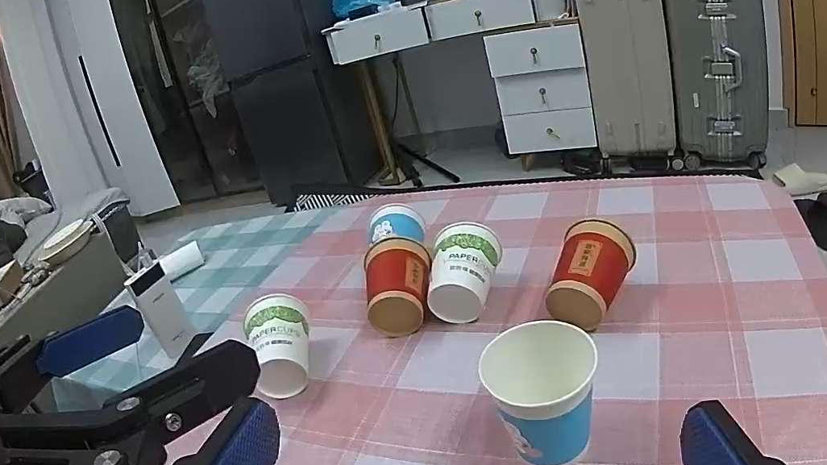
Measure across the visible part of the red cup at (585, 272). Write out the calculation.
Real span ≈ 6.3 cm
Edges: (556, 261), (622, 286)
Apparent span = √((622 - 556)² + (286 - 261)²) = 71 px
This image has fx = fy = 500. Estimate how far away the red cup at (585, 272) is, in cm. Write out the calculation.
Depth = focal length × real span / apparent span = 500 × 6.3 / 71 = 44.4 cm
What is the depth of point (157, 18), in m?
1.956
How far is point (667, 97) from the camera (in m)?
1.602
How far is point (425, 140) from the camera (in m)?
2.448
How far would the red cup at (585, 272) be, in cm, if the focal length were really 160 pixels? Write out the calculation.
Depth = focal length × real span / apparent span = 160 × 6.3 / 71 = 14.2 cm
